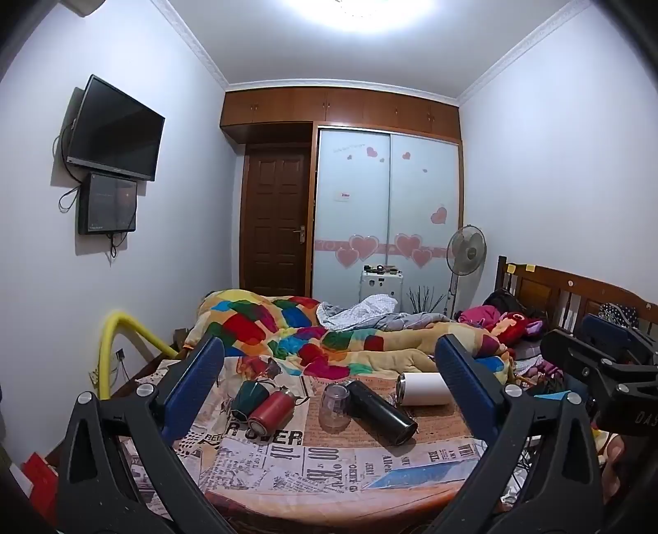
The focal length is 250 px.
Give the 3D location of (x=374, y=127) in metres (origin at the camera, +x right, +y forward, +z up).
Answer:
(0.434, 2.175, 1.328)

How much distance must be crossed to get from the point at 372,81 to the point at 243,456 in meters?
2.81

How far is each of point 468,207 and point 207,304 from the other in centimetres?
236.6

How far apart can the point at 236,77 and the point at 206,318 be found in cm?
234.6

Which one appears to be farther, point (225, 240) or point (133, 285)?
point (225, 240)

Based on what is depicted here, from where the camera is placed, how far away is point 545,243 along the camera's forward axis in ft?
3.68

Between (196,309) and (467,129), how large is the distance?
10.443 feet

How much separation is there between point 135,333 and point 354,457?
148.0 cm

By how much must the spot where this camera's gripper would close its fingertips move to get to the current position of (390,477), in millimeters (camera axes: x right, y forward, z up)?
(109, 188, -344)

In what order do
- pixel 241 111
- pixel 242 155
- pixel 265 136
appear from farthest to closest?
pixel 242 155, pixel 265 136, pixel 241 111

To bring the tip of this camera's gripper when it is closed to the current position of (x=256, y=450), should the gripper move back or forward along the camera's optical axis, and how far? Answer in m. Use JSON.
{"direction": "forward", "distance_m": 0.248}

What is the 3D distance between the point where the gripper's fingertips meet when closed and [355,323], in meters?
1.05

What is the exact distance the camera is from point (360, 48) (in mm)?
1467

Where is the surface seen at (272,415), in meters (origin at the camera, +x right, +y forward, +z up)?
(-0.116, 0.436, -0.304)

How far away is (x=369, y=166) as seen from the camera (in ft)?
7.46

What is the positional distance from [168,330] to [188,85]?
1.94 m

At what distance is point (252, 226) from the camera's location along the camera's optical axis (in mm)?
2964

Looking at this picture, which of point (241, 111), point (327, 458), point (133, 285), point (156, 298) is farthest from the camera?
point (241, 111)

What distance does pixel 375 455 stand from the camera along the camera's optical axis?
0.38 metres

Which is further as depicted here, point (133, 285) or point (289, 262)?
point (289, 262)

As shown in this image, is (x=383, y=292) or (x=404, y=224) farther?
(x=404, y=224)

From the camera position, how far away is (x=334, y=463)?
35.9 cm

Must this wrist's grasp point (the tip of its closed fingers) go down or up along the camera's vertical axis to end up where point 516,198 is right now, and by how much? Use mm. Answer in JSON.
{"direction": "up", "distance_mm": 513}

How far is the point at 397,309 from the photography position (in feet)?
4.59

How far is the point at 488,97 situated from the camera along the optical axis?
1525 mm

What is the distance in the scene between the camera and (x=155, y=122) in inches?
42.84

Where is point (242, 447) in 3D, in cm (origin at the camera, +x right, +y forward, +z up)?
(-17.3, 38.1, -36.0)
